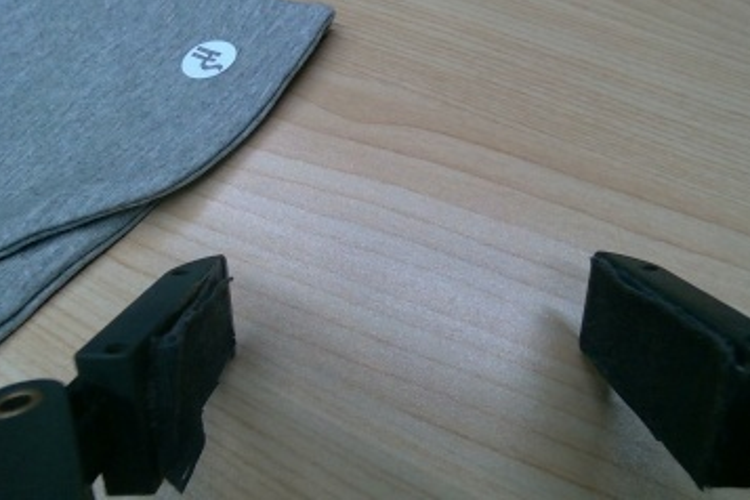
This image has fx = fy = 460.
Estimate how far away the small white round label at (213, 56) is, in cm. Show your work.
Real span ≈ 1.8 cm
Opposite edges: (183, 72), (234, 46)
Span in pixels = sqrt((234 - 183)^2 + (72 - 46)^2) = 57 px
Depth = focal length * real span / span in pixels = 460 * 1.8 / 57 = 14.5 cm
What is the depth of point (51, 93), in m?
0.14
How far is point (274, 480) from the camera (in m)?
0.10
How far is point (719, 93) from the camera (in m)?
0.14
